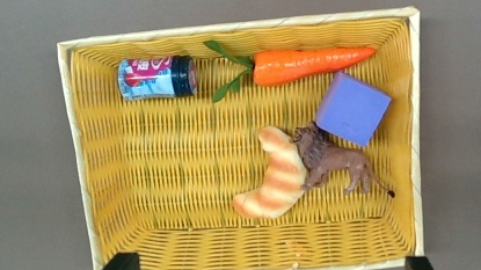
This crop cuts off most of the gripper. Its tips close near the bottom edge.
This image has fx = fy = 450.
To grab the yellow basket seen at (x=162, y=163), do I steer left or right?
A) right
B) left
B) left

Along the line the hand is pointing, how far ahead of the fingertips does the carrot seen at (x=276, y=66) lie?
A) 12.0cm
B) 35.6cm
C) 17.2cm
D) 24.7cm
B) 35.6cm

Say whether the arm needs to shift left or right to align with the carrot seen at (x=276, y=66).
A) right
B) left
B) left

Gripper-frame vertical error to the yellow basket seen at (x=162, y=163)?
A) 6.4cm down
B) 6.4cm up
A) 6.4cm down

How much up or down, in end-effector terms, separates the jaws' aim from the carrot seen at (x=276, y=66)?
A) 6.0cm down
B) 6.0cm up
B) 6.0cm up

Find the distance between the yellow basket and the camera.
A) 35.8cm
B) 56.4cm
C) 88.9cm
B) 56.4cm

